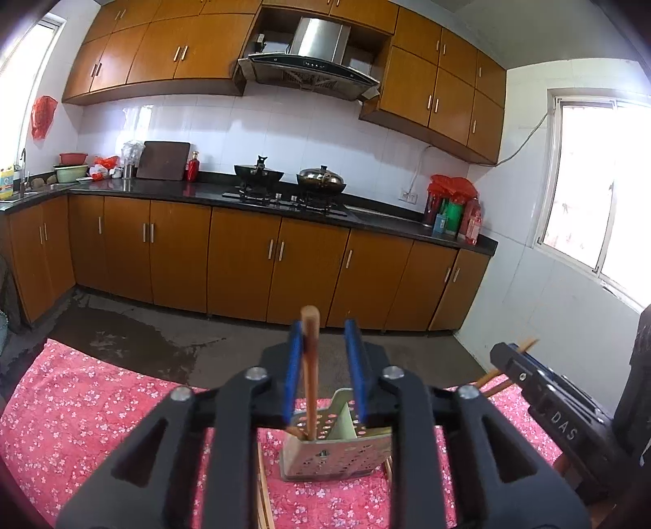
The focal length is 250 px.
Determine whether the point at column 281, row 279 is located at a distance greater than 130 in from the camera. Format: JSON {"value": false}
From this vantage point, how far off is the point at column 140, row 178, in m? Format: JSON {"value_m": 1.435}
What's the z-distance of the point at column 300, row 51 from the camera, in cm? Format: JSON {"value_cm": 113.3}
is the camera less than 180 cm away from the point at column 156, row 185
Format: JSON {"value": true}
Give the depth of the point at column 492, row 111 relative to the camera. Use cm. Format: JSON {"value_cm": 138.5}
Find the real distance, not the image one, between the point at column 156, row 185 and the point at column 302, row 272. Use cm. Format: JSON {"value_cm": 110.2}
